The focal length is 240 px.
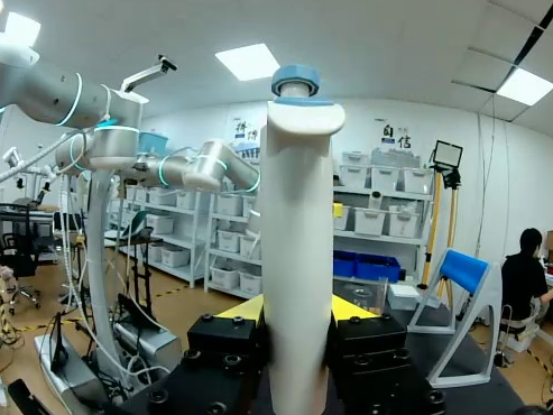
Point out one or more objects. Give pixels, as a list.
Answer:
- pipette (296,274)

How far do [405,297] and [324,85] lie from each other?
8.496 ft

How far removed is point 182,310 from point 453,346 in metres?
2.325

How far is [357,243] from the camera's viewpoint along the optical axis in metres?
2.606

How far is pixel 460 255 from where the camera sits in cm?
44.3

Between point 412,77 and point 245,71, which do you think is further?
point 245,71

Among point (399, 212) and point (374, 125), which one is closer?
point (399, 212)

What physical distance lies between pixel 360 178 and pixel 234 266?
72.70 inches

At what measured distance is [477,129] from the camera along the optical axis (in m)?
2.059

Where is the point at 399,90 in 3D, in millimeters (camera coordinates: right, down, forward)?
(1410, -1390, 2251)

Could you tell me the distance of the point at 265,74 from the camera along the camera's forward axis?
2433mm

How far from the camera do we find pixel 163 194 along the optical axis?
123.35 inches

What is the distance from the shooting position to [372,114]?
2.590 metres

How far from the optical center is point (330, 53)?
1.919 metres

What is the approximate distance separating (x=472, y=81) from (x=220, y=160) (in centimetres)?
258.4

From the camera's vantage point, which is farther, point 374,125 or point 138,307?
point 374,125

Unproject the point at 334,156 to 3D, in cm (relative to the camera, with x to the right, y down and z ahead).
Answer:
(69.1, -61.5, 273.0)

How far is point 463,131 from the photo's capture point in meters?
2.138
